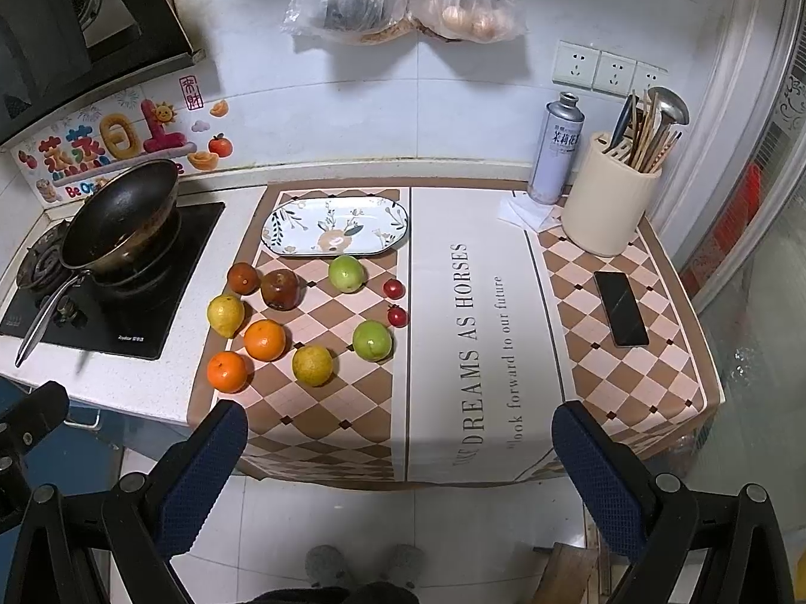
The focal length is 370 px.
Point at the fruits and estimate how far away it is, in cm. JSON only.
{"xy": [265, 341], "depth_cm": 51.0}
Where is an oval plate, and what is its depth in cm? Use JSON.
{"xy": [281, 242], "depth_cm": 67.1}
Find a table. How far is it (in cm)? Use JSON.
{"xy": [473, 346], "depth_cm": 54.2}
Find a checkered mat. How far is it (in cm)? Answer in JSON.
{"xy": [336, 405], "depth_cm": 49.1}
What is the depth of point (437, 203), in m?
0.739
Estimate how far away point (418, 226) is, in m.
0.697
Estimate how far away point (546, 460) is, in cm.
54.1
